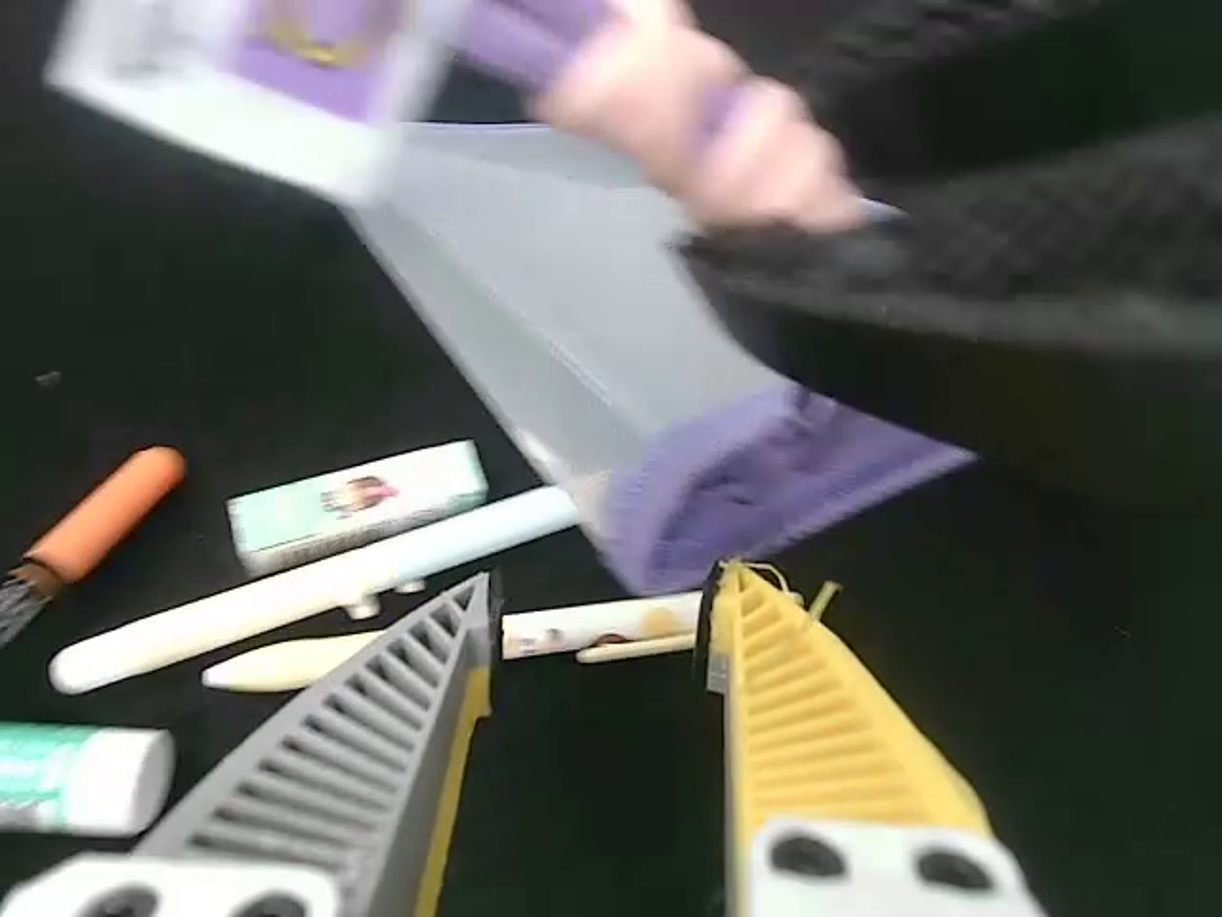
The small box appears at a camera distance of 226 mm.
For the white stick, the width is 12 mm.
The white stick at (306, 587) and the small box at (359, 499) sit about 27 mm from each other.
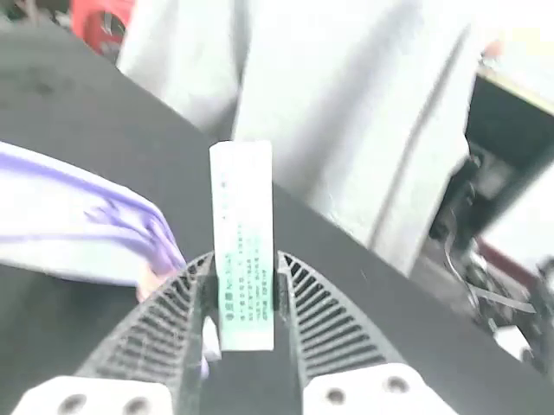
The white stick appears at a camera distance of 125 mm.
